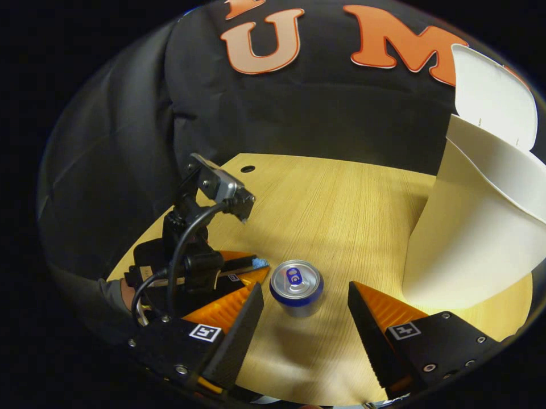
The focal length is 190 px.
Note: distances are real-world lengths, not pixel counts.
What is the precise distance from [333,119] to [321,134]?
0.241ft

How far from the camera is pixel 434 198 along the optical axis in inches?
7.66

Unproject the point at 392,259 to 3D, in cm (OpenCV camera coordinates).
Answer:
(20.1, 10.3, 25.8)

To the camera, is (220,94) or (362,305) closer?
(362,305)

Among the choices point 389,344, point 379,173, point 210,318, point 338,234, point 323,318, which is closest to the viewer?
point 389,344

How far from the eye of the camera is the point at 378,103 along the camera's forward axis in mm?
396

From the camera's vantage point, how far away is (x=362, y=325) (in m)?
0.085

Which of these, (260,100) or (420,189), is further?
(260,100)

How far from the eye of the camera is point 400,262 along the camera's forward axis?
0.248 m

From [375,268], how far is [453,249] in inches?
6.31

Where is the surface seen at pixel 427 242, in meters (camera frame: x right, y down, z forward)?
(0.200, 0.051, 0.179)

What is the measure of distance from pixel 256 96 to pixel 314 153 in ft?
1.029

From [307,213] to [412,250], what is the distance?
22.6cm

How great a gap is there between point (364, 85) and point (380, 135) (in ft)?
0.605

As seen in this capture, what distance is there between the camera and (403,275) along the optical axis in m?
0.228

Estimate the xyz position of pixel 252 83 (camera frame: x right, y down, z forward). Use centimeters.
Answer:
(-8.9, -47.5, 52.0)

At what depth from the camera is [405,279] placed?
208 millimetres

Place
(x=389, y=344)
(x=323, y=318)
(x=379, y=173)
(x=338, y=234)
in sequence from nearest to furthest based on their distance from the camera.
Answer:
(x=389, y=344)
(x=323, y=318)
(x=338, y=234)
(x=379, y=173)

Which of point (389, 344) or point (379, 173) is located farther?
point (379, 173)

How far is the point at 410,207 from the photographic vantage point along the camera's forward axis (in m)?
0.353

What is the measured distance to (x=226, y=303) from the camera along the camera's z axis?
10.5 cm

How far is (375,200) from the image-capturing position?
0.394 metres
